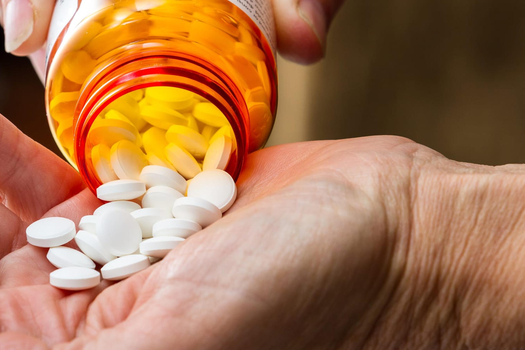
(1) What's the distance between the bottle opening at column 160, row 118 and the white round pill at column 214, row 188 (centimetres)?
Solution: 2.3 cm.
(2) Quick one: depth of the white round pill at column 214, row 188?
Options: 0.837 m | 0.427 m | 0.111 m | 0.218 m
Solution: 0.218 m
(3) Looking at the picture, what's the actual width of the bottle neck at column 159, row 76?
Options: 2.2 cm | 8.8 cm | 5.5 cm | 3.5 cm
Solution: 3.5 cm
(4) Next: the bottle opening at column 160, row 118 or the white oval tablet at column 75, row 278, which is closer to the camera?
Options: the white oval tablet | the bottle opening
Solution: the white oval tablet
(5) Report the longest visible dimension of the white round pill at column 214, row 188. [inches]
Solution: 0.4 in.
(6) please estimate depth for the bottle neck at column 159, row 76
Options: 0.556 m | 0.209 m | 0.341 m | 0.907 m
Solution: 0.209 m
